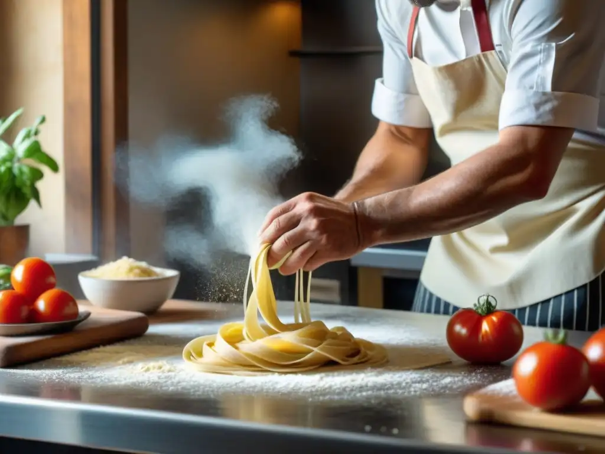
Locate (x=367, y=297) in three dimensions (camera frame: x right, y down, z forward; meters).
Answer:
(0.23, 0.25, 3.05)

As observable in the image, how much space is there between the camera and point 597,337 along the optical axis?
111 centimetres

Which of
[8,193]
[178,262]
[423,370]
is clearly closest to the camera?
[423,370]

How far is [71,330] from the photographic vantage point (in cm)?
149

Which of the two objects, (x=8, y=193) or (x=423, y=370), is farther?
(x=8, y=193)

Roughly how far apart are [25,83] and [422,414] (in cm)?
207

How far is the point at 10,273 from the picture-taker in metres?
1.68

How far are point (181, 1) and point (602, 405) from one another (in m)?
2.19

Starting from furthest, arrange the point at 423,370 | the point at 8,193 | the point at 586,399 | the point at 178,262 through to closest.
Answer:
the point at 178,262 > the point at 8,193 > the point at 423,370 > the point at 586,399

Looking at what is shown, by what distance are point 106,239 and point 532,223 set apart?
4.82 feet

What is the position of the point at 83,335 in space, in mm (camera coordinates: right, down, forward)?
(-380, 188, 1487)

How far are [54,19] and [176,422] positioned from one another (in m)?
1.97

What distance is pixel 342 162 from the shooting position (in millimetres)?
3166

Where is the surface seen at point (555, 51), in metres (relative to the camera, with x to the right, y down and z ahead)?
(0.42, -0.29, 1.42)

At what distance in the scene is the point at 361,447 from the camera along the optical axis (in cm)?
96

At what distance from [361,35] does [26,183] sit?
51.9 inches

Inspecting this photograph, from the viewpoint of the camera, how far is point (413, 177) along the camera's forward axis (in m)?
1.99

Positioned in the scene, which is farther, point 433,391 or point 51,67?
point 51,67

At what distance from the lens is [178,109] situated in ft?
9.62

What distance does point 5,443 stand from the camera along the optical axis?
4.95 feet

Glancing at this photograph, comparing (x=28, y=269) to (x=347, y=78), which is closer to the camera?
(x=28, y=269)

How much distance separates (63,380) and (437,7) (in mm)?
1022

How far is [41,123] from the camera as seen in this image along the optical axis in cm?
251
